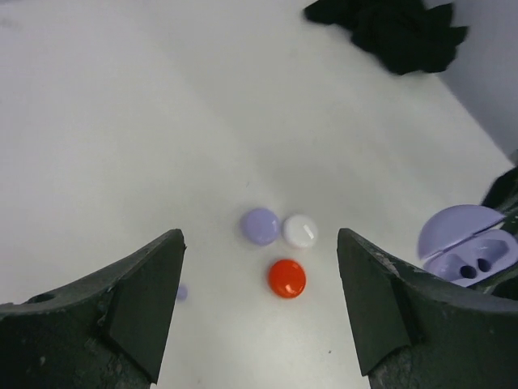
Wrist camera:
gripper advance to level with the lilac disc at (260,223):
14.9 cm.
